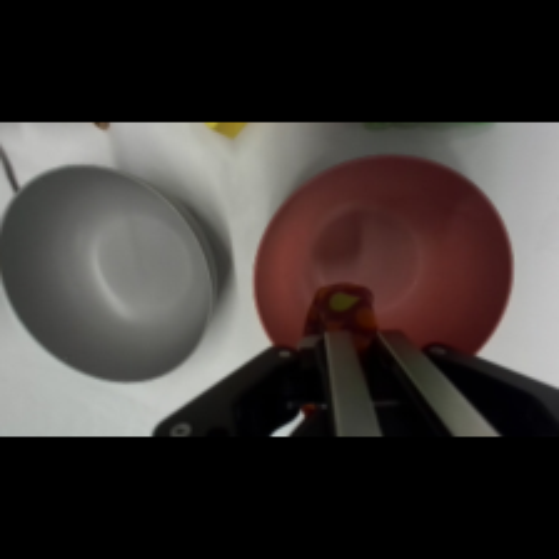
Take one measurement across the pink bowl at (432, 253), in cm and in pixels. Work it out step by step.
Real size ~ 16.3 cm
Edge pixels: (261, 248), (510, 258)
Apparent size = sqrt((510 - 261)**2 + (258 - 248)**2) = 249 px
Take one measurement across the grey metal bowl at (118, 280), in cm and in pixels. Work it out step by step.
Real size ~ 16.3 cm
Edge pixels: (53, 352), (156, 192)
Apparent size = sqrt((156 - 53)**2 + (352 - 192)**2) = 190 px
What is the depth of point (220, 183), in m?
0.26
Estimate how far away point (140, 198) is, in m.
0.26
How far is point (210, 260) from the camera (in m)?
0.23
